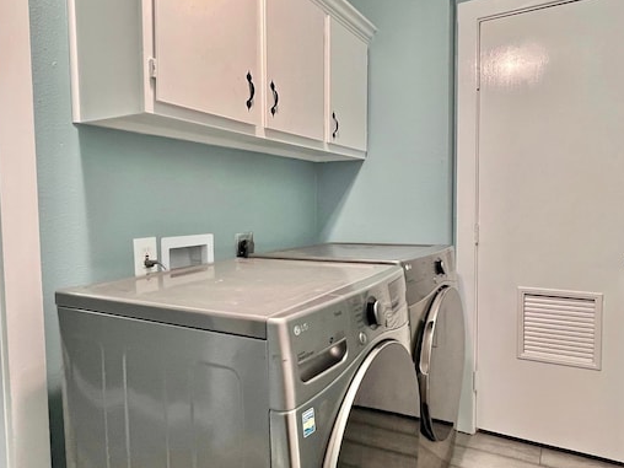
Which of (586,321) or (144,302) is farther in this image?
(586,321)

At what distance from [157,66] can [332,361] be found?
850 millimetres

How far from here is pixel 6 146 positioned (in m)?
1.08

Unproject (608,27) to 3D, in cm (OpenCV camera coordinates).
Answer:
(125, -87, 182)

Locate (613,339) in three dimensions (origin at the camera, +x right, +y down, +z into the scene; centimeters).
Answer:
(131, 46, 187)

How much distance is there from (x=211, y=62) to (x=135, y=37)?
237 millimetres

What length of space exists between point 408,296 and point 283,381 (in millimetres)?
781

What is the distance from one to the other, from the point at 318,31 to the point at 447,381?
1.51 meters

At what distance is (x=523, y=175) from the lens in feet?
6.60

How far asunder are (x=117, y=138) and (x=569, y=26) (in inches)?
75.1

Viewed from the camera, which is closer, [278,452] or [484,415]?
[278,452]

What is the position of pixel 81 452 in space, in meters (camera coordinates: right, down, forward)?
(-0.54, 0.51, 1.05)

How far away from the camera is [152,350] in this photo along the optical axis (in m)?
0.90

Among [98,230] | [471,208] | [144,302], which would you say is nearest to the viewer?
[144,302]

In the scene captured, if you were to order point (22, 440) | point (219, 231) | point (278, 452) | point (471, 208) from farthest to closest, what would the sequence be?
point (471, 208)
point (219, 231)
point (22, 440)
point (278, 452)

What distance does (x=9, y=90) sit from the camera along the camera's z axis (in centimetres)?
109

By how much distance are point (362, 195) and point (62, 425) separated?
1635 millimetres

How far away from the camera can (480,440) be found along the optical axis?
6.96ft

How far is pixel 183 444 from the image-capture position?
0.86 m

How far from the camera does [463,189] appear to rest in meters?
2.13

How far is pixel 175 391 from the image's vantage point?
0.87 meters

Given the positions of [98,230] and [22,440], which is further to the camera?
[98,230]

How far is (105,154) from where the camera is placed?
1.35 meters
